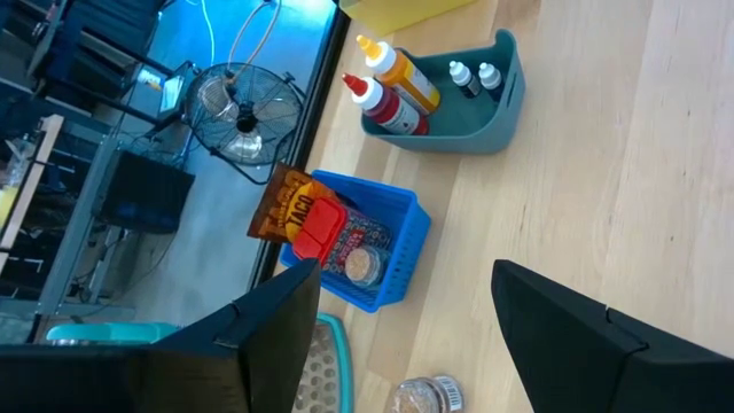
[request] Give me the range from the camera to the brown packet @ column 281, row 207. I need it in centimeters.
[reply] 37.0 centimeters
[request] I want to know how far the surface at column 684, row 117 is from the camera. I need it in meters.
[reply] 0.268 meters
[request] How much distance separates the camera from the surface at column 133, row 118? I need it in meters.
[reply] 3.190 meters
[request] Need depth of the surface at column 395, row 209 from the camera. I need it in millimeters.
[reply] 393 millimeters
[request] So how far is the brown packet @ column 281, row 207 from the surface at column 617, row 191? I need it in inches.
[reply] 11.5 inches
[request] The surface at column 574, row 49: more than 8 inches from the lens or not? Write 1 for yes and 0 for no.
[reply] 1
